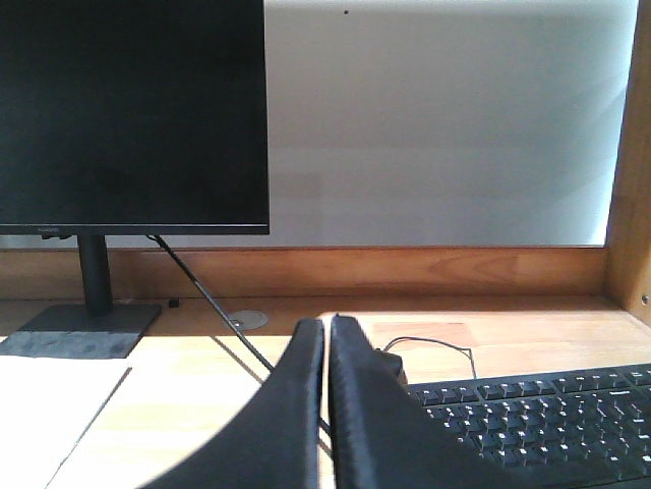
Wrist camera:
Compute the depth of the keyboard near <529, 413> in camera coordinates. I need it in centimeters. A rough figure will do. 47
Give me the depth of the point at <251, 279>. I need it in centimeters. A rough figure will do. 81
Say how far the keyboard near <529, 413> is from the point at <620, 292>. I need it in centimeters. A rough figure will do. 40
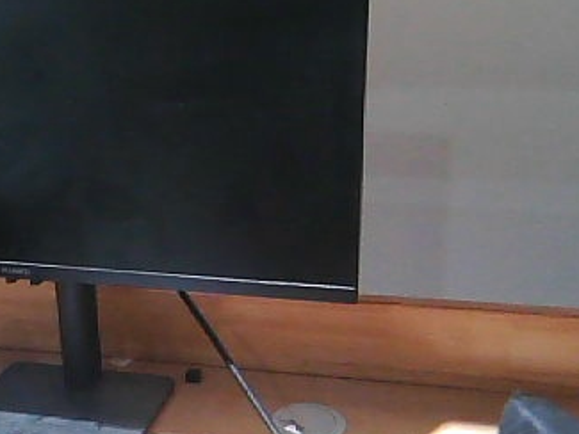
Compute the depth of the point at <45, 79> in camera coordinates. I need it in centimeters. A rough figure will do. 64
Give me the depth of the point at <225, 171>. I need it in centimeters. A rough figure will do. 63
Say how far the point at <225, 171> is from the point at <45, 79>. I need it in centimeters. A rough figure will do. 15
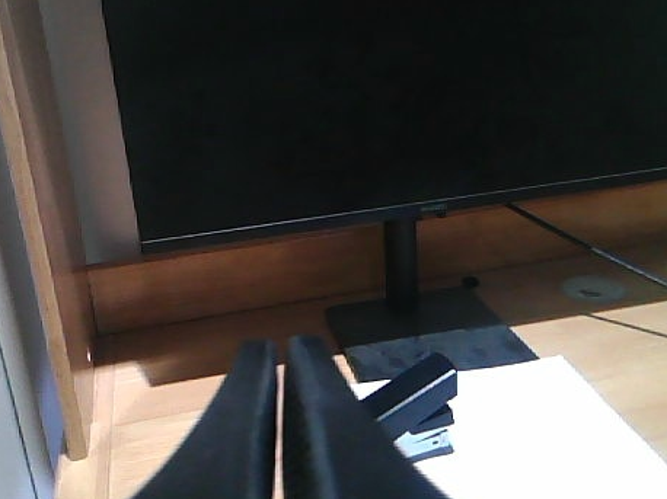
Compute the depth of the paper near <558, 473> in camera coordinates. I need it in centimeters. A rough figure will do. 55
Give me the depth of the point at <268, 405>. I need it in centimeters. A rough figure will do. 9
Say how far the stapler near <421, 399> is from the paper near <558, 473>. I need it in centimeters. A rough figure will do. 11
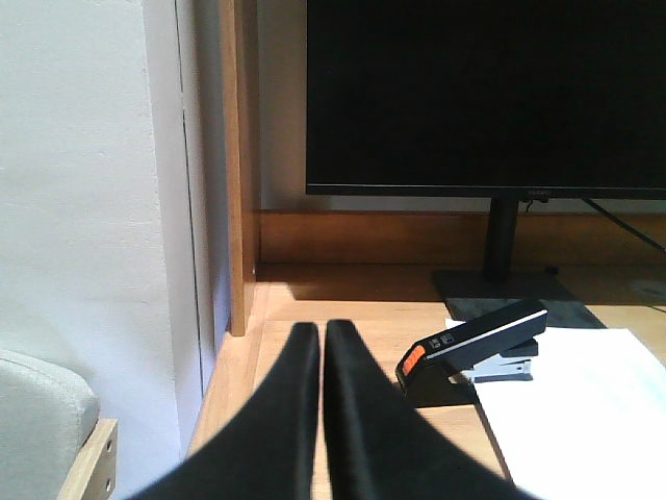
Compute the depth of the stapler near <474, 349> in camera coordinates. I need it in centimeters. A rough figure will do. 47
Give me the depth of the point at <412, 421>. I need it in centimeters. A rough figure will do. 8
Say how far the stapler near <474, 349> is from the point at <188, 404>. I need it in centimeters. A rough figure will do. 37
